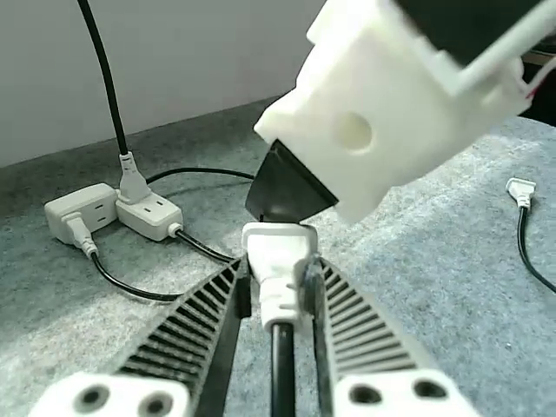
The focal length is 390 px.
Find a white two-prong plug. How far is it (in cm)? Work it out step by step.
Pixel: (278, 248)
Endpoints: (276, 223), (297, 320)
Size in pixels = sqrt((297 - 276)^2 + (320 - 223)^2) = 99 px
Real size ≈ 3.2 cm
Distance from the camera = focal length * real size / size in pixels = 390 * 3.2 / 99 = 12.6 cm
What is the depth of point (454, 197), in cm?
36.8
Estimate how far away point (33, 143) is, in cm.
39.2
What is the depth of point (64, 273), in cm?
26.6
